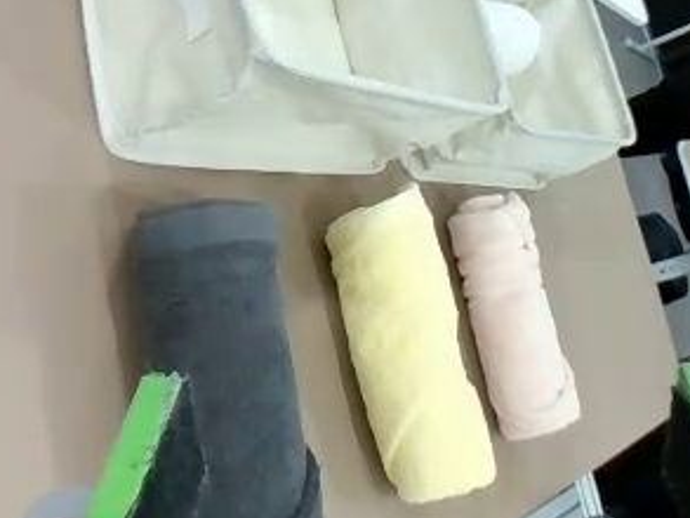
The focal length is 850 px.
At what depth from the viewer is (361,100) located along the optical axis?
50.1 cm

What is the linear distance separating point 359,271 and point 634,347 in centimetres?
58.0

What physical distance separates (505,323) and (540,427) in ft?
0.306

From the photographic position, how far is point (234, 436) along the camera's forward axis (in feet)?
1.386

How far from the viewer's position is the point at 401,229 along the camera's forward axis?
1.923 ft

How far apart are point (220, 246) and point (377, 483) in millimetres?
245

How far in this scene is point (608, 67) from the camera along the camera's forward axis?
88.9 centimetres

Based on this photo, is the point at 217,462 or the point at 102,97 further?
the point at 102,97

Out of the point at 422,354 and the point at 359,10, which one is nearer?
the point at 422,354

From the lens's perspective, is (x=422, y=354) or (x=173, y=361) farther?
(x=422, y=354)

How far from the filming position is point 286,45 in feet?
2.131

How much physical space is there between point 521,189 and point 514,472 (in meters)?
0.319

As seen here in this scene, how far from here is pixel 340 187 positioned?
0.661 metres

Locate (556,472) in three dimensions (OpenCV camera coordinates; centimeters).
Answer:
(20.2, 21.1, 80.1)

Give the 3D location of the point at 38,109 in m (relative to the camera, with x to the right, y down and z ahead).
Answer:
(-0.175, -0.081, 0.460)

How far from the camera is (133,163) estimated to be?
1.665ft

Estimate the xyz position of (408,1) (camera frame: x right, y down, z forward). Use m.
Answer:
(0.051, -0.211, 0.675)

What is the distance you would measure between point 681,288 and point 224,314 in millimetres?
2056

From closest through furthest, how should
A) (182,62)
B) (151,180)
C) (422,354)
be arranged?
(182,62), (151,180), (422,354)

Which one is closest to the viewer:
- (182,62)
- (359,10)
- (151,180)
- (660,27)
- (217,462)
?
(217,462)

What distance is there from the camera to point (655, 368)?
1.087m

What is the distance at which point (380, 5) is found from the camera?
2.259ft

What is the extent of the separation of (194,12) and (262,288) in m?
0.157
